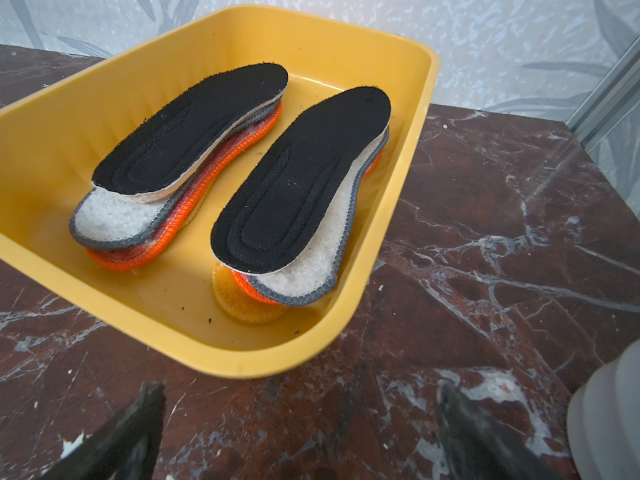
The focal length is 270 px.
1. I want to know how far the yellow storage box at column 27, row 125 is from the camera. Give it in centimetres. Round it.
17 centimetres
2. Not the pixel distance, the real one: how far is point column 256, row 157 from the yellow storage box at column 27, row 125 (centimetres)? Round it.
17 centimetres
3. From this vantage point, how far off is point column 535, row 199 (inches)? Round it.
11 inches
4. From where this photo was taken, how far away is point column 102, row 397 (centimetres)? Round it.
14 centimetres
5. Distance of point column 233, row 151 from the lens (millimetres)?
235 millimetres
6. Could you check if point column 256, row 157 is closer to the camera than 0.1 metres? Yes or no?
no
